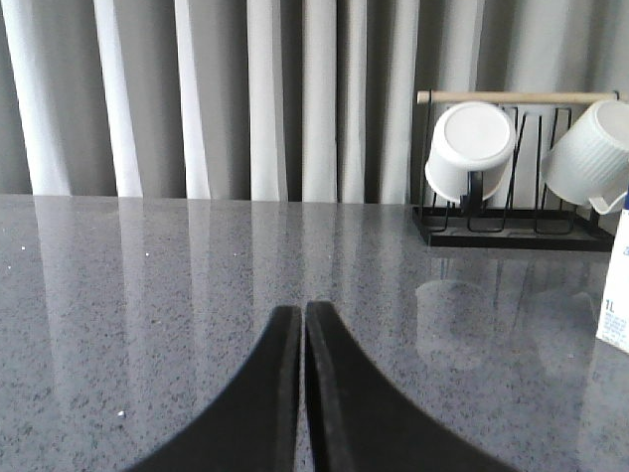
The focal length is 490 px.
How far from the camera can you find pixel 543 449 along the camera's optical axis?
0.927 ft

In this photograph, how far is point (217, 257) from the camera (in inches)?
21.77

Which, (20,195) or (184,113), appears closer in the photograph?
(184,113)

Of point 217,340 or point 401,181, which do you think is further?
point 401,181

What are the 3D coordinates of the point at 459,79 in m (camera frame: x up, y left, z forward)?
(0.228, -0.212, 0.706)

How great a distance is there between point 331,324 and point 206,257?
1.539 feet

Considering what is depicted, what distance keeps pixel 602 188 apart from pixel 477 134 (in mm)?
159

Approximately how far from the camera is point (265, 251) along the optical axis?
0.575m

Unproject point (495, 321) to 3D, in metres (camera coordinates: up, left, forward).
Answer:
(-0.073, -0.154, 0.422)

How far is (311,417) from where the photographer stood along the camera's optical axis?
9.2 cm

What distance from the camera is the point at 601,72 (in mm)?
724

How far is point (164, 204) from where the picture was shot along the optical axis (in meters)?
0.766

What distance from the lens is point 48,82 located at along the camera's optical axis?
29.48 inches

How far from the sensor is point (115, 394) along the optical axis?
32.6 centimetres

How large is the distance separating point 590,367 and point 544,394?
2.31 inches

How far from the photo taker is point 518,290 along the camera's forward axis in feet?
1.584

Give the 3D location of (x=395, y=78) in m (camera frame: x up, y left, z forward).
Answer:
(0.236, -0.122, 0.720)

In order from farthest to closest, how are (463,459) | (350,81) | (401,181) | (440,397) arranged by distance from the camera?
(401,181)
(350,81)
(440,397)
(463,459)

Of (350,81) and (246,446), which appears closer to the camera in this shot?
(246,446)

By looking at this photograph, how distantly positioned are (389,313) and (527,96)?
35.0 cm

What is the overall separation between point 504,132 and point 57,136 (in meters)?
0.668

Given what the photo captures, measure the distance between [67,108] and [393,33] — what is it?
0.526 m

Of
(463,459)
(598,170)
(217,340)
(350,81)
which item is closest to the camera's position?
(463,459)
